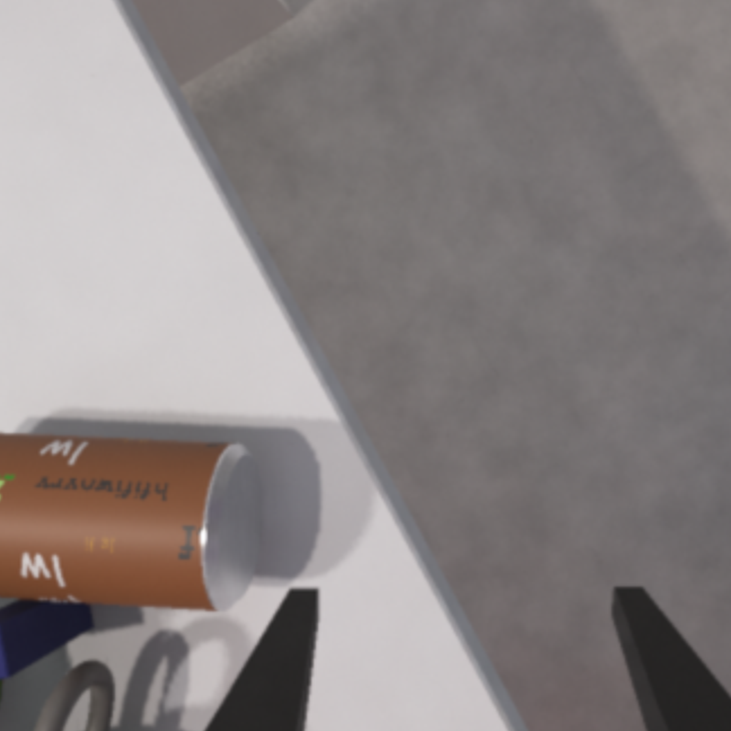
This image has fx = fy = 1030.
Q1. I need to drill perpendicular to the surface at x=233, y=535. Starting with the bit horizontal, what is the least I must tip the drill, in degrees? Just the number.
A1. 0

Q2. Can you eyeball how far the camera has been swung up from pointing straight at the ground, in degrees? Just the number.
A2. 11

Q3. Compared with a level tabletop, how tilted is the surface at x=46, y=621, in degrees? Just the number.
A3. 90

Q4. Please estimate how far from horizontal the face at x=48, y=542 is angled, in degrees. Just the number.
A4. 7

